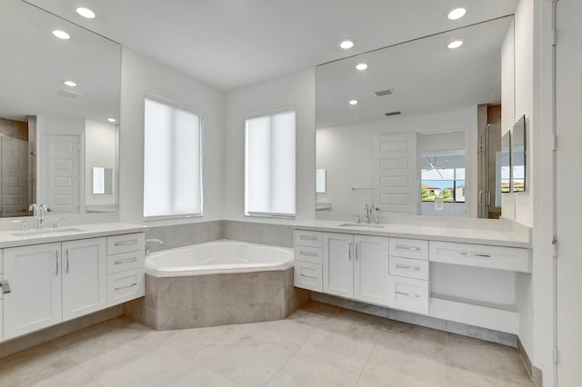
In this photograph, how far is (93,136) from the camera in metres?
2.60

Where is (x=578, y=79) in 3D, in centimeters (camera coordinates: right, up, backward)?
(147, 58, -137)

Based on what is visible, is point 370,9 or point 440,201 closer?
point 370,9

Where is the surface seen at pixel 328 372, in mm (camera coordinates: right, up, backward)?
(260, -1231, -1852)

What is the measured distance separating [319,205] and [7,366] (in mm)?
2907

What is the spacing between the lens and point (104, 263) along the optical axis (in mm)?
2244

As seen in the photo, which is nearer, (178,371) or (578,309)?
(578,309)

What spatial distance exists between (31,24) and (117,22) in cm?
63

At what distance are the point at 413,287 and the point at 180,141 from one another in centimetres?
308

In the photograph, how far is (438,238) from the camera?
214 cm

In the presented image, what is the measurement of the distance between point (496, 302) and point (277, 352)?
6.19 ft

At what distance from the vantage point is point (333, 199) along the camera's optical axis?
3.17 m

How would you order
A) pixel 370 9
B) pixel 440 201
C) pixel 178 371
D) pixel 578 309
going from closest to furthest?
pixel 578 309
pixel 178 371
pixel 370 9
pixel 440 201

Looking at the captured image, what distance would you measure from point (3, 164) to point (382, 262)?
10.5ft

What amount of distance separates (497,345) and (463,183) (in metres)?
1.38

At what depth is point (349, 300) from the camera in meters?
2.91

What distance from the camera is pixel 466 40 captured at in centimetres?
244

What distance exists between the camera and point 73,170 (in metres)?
2.48

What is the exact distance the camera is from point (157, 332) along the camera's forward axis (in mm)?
2385

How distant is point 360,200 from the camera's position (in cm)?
302

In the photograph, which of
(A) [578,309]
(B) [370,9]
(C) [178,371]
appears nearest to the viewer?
(A) [578,309]

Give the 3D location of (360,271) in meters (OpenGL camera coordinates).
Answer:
(0.64, -0.72, -2.49)
